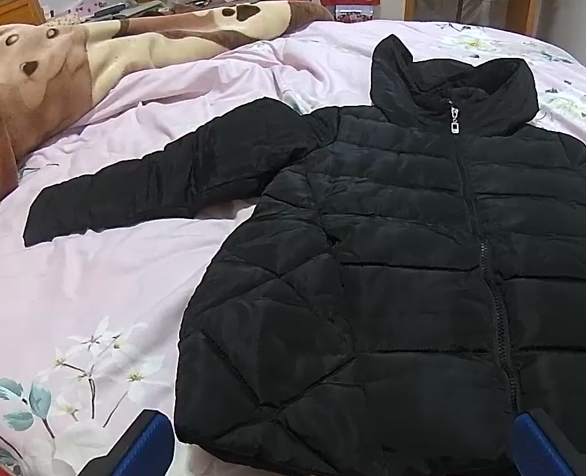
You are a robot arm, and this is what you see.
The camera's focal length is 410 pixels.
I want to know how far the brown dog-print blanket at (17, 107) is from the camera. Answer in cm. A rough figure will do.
65 cm

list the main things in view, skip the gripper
jacket, floral bedding, brown and tan blanket

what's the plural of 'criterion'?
criteria

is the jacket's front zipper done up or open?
done up

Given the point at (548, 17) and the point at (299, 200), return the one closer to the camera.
the point at (299, 200)

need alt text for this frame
A black puffer jacket lies spread out on a bed with pale pink floral bedding.

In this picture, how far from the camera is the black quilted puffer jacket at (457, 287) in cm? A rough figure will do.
33 cm

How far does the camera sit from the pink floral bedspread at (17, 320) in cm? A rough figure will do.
38 cm

